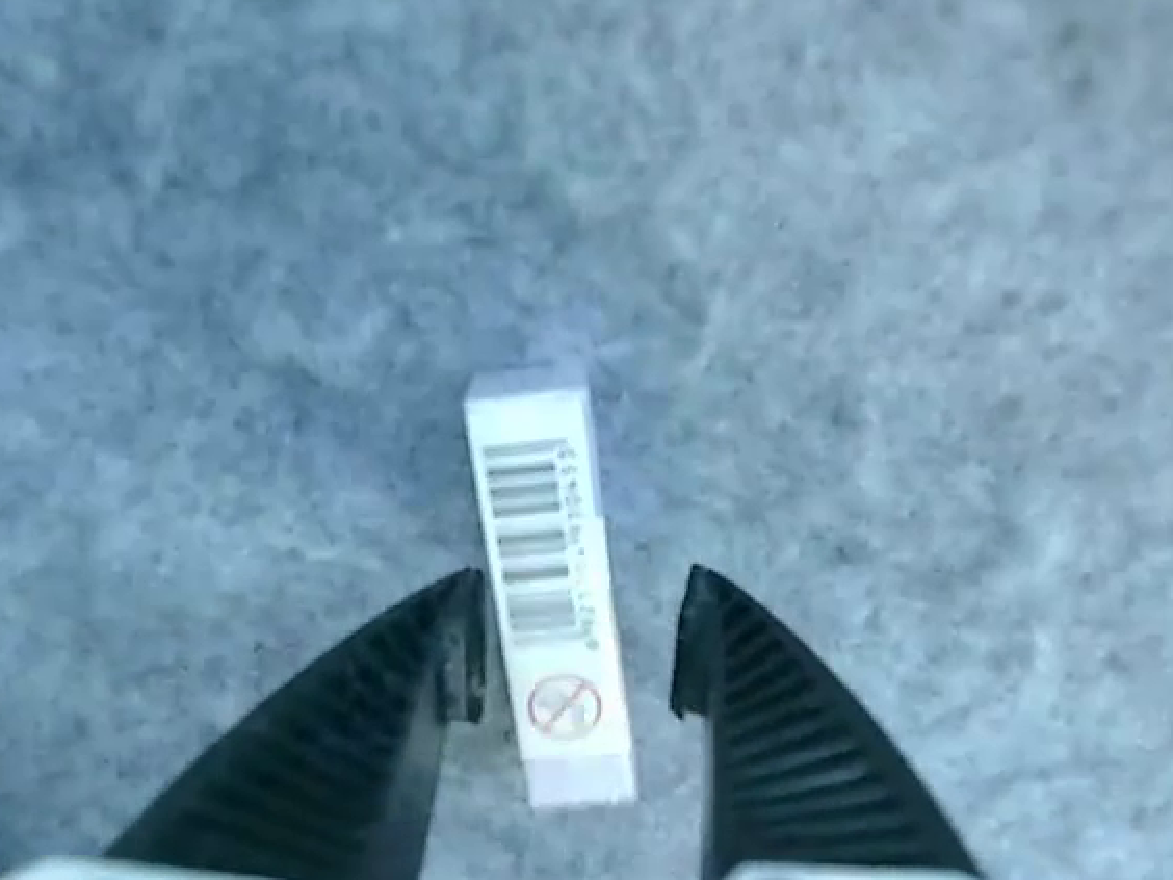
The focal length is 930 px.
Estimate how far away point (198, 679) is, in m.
0.143
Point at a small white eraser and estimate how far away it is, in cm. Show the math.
Position in the image: (548, 587)
Edges: (523, 371), (577, 806)
Size in the image = √((577 - 523)² + (806 - 371)²) = 438 px
Actual size ≈ 6.3 cm
Distance = focal length · actual size / size in the image = 930 · 6.3 / 438 = 13.4 cm
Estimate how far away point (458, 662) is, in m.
0.122
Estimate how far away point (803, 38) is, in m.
0.116
